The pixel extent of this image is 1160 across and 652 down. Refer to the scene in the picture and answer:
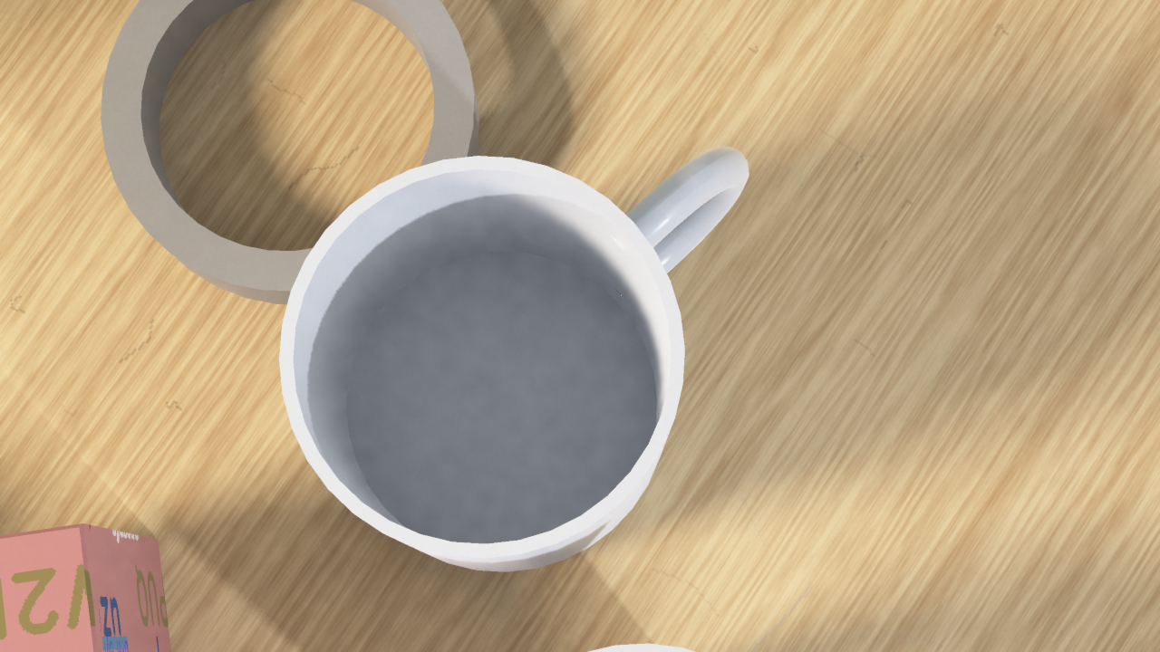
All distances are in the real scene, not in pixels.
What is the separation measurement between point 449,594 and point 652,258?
0.451 ft

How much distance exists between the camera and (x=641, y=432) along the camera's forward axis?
56.8cm

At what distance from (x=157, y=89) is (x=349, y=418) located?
0.10m

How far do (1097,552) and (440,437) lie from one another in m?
0.17

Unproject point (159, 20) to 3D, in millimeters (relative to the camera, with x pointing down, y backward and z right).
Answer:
(-80, -563, -109)

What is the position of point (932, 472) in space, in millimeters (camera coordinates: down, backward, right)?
(39, -570, 93)

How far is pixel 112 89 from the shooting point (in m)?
0.56

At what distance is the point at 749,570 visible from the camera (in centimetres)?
56.6

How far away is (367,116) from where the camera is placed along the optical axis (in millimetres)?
584

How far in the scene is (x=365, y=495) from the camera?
1.707 feet

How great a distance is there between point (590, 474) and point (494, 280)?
0.06 m

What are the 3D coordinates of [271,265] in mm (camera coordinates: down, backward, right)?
(-15, -554, -79)

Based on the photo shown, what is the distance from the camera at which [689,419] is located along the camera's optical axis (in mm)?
572

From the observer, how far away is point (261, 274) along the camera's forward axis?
0.55m

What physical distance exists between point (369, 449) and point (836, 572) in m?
0.13

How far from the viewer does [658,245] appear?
0.55 metres

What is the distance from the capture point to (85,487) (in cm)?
57.0

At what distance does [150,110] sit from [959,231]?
8.55 inches
